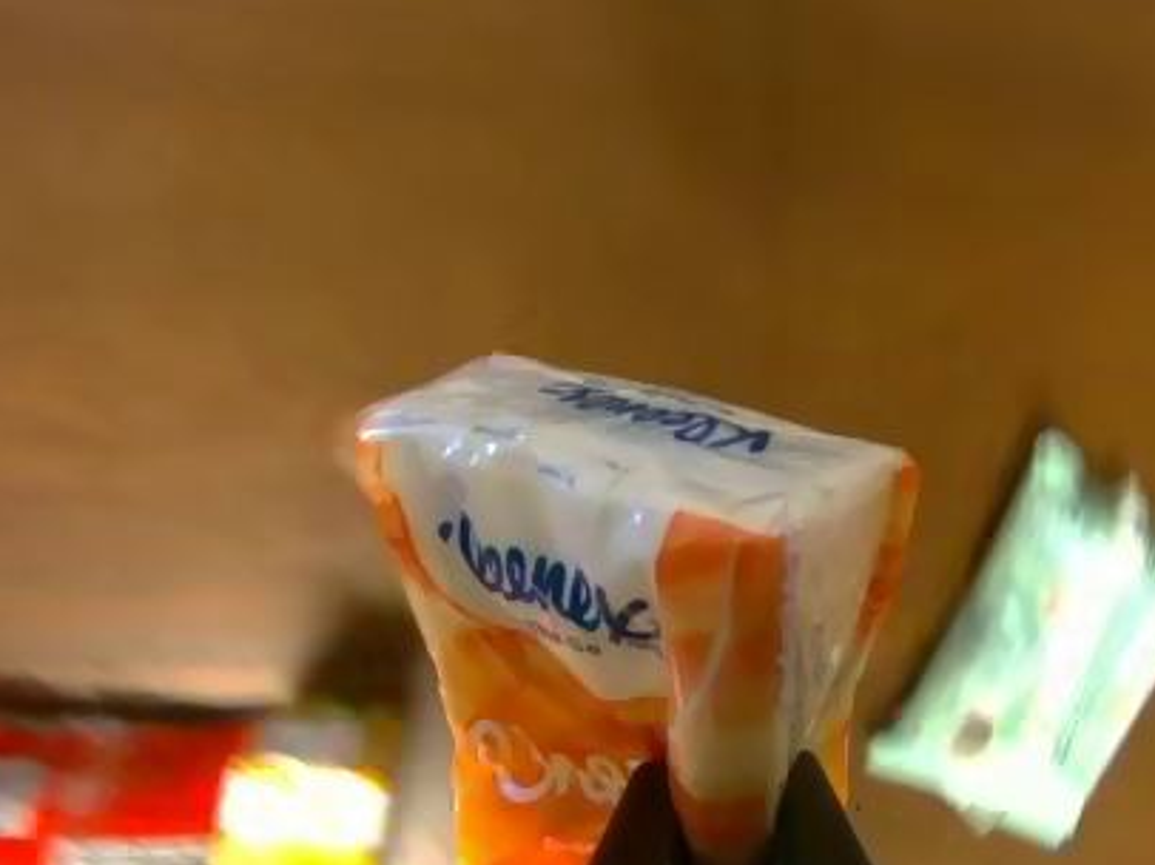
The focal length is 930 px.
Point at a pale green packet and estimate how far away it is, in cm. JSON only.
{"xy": [1036, 644], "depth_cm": 34.9}
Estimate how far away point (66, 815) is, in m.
0.269
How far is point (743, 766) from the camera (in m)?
0.078
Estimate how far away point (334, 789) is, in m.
0.266
